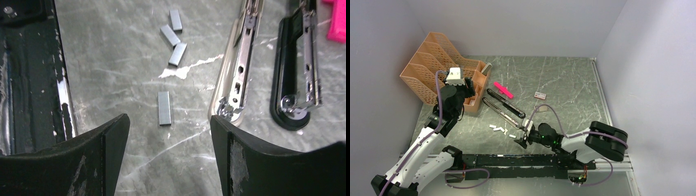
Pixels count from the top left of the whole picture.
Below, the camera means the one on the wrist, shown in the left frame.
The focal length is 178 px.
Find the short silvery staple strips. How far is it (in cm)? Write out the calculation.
Location: (164, 108)
Endpoints: (163, 91), (165, 125)
Size in the image = √((165 - 163)² + (125 - 91)²) = 34 px
Actual size ≈ 3.7 cm
Distance = focal length × actual size / size in the image = 178 × 3.7 / 34 = 19.4 cm
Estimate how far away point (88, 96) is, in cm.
20.1
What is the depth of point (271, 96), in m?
0.203
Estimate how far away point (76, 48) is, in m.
0.225
